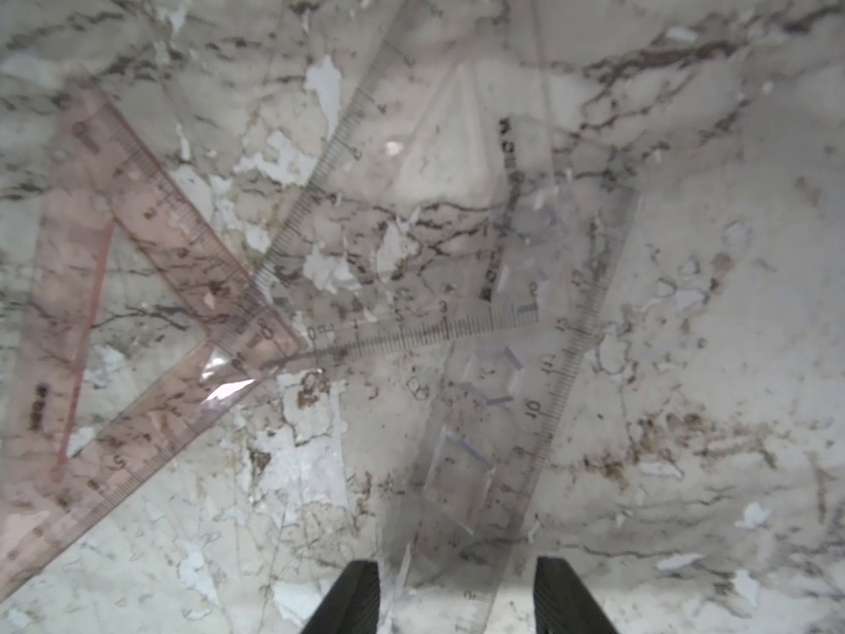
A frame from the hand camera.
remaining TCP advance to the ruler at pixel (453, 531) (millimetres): 12
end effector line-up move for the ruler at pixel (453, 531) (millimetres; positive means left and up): [-1, 3]
